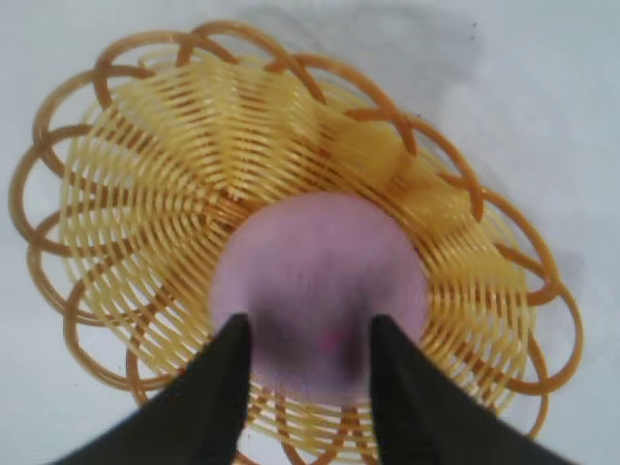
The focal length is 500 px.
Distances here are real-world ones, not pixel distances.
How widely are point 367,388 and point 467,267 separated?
5.3cm

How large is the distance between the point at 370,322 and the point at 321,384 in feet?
0.065

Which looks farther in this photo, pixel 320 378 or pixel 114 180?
pixel 114 180

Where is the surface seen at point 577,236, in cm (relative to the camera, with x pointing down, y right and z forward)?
(0.5, 9.2, 17.3)

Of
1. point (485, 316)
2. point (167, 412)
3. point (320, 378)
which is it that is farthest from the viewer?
point (485, 316)

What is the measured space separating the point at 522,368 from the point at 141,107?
0.473ft

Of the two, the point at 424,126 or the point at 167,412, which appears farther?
the point at 424,126

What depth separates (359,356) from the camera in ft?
0.413

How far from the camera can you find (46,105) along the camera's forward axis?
0.178m

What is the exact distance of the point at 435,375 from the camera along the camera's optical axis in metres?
0.092

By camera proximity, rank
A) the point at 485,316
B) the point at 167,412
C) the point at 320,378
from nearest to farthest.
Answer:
the point at 167,412 < the point at 320,378 < the point at 485,316

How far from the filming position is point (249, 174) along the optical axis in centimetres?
17.0

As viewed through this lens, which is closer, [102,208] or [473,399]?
[473,399]

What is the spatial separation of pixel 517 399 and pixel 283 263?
0.116m

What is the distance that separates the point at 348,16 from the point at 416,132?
0.044 meters

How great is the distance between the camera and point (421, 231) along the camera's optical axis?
161mm

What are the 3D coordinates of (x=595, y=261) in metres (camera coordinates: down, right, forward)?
(0.014, 0.098, 0.174)

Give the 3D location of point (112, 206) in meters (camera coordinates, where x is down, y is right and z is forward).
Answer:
(-0.005, -0.067, 0.168)

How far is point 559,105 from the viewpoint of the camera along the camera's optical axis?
0.165 metres

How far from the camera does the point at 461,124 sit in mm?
169

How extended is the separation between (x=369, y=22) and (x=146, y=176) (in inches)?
3.55

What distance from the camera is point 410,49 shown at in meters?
0.166

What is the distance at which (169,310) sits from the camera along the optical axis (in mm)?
177
